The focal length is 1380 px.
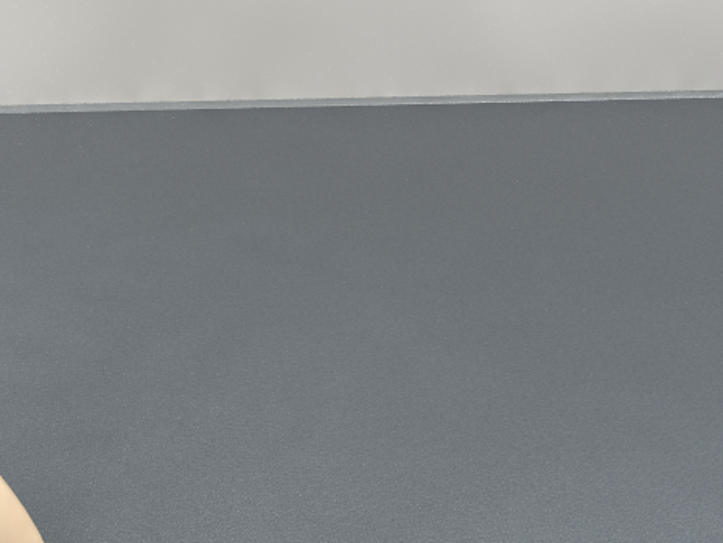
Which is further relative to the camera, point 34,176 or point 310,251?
point 34,176

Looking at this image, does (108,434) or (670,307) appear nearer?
(108,434)

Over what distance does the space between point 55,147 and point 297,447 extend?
2543 mm

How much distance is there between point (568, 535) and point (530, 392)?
0.74 meters

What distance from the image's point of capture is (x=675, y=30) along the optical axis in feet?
22.8

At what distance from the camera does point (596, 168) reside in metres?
6.26

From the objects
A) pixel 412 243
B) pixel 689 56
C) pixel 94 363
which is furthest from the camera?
pixel 689 56

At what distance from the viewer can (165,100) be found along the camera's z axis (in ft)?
21.9

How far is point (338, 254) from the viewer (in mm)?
5405

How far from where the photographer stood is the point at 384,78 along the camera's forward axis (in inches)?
268

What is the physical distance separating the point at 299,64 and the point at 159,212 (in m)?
1.39

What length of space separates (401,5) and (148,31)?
122 cm

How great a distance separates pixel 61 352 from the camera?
4680 millimetres

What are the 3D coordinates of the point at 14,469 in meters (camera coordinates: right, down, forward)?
(-1.03, 0.59, 4.10)

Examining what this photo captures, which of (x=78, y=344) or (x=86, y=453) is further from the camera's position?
(x=78, y=344)

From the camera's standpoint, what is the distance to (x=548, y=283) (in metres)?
5.26

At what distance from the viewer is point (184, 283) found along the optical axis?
16.9 feet

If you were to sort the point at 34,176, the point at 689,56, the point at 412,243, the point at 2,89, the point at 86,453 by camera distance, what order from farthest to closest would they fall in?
the point at 689,56
the point at 2,89
the point at 34,176
the point at 412,243
the point at 86,453

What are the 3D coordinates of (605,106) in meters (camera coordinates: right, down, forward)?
(1.23, -0.83, 6.96)

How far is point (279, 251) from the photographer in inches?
213

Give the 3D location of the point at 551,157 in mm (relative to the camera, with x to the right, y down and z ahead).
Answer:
(873, -523, 6345)

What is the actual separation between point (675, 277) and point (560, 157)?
1179 mm

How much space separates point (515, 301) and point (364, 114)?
1.90 m
